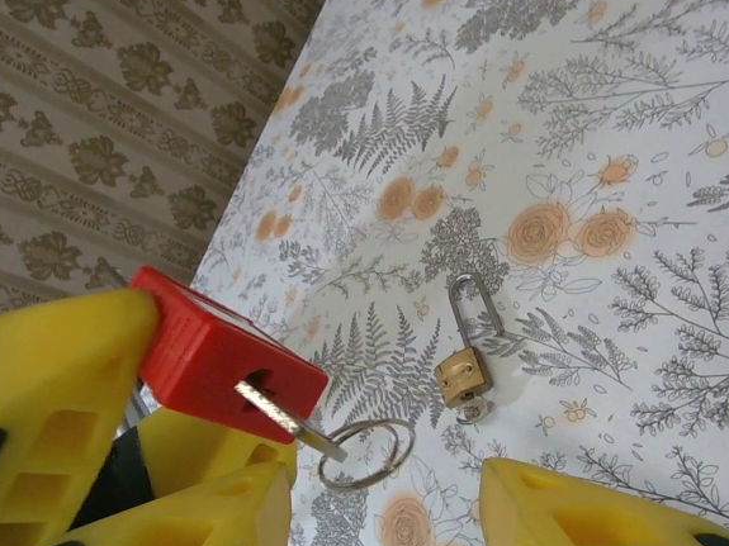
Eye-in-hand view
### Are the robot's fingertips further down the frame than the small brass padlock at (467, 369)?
yes

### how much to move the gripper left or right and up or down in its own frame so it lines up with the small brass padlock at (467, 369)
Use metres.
right 0.051 metres, then down 0.088 metres

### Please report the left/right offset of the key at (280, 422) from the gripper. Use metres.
left 0.023 metres

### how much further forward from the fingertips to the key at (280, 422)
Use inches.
0.7 inches

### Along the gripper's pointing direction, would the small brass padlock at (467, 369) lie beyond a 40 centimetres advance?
no

